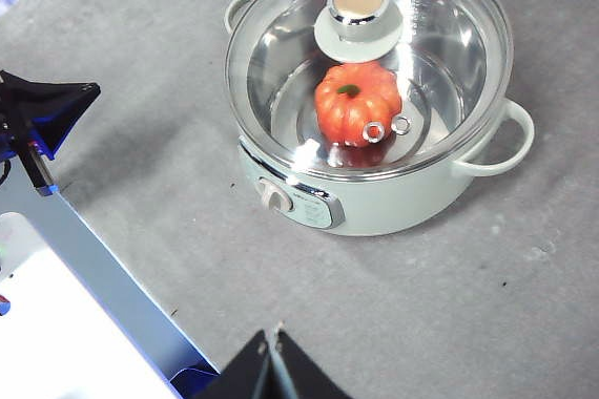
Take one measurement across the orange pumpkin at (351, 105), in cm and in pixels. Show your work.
Physical size ≈ 7.9 cm
Edges: (314, 108), (400, 102)
Size in pixels = sqrt((400 - 314)^2 + (108 - 102)^2) = 86 px
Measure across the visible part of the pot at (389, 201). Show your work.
Physical size ≈ 24.0 cm
Edges: (234, 118), (532, 118)
Size in pixels = 532 - 234 = 298 px
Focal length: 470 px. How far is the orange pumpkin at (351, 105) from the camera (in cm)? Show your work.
Distance from the camera = focal length * physical size / size in pixels = 470 * 7.9 / 86 = 43.2 cm
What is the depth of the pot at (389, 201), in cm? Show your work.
Distance from the camera = focal length * physical size / size in pixels = 470 * 24.0 / 298 = 37.9 cm
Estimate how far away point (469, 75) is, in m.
0.431
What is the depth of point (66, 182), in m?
0.583
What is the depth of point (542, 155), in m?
0.486
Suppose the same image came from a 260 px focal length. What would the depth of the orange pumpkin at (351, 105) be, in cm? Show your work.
Distance from the camera = focal length * physical size / size in pixels = 260 * 7.9 / 86 = 23.9 cm
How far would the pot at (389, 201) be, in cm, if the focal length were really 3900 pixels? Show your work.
Distance from the camera = focal length * physical size / size in pixels = 3900 * 24.0 / 298 = 314.1 cm
